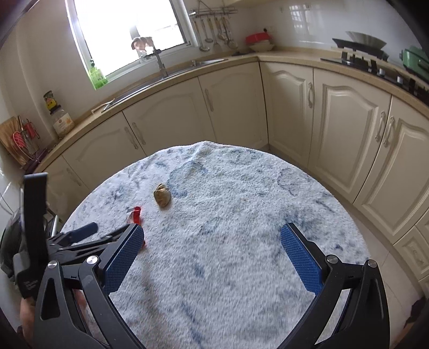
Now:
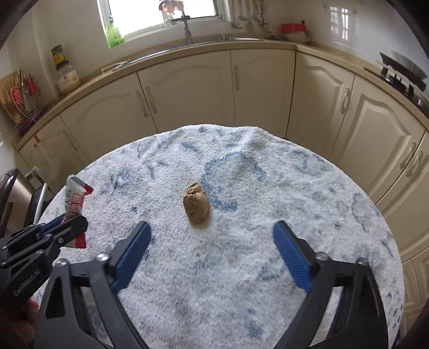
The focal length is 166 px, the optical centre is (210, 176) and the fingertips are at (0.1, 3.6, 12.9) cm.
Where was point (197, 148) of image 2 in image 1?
[165, 164]
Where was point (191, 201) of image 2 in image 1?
[158, 194]
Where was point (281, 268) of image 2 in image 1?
[214, 225]
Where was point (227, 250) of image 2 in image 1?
[180, 219]
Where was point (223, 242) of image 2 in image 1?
[178, 215]
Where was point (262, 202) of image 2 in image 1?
[203, 188]
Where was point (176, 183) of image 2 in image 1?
[152, 187]
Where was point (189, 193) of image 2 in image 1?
[156, 189]
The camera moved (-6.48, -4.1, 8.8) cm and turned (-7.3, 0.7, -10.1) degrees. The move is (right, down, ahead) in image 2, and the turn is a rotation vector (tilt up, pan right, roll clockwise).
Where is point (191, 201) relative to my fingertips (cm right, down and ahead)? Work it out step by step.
Match in image 1: (158, 194)
Lens distortion: small
Without the rotation = (158, 194) rotated by (7.3, -0.7, 10.1) degrees = (155, 163)
Parallax in y = 163 - 201 = -38 px
Pixels from centre = 163 - 176 = -13 px
Depth = (focal length * move down - pixels from centre * move ahead) / parallax = (166 * (-4.1) - (-13) * 8.8) / (-38) = (-680.6 - (-114.4)) / (-38) = -566.2 / (-38) = 14.9 cm
Right of the camera = (x - centre x) * depth / focal length = (191 - 210) * 14.9 / 166 = -1.7 cm
Down from the camera = (y - centre y) * depth / focal length = (201 - 176) * 14.9 / 166 = 2.2 cm
Offset = (right, down, depth) - fingertips = (-1.7, 2.2, 14.9) - (0.1, 3.6, 12.9) = (-1.8, -1.4, 2.0) cm
Between the fingers? no
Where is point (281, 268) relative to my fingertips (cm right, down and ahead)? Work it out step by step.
Match in image 1: (214, 225)
Lens distortion: too large to triangulate
Depth ≈ 11.3 cm
Right of the camera ≈ 5.9 cm
Down from the camera ≈ 7.6 cm
Offset = (right, down, depth) - fingertips = (5.9, 7.6, 11.3) - (0.1, 3.6, 12.9) = (5.8, 4.0, -1.6) cm
Between the fingers? no
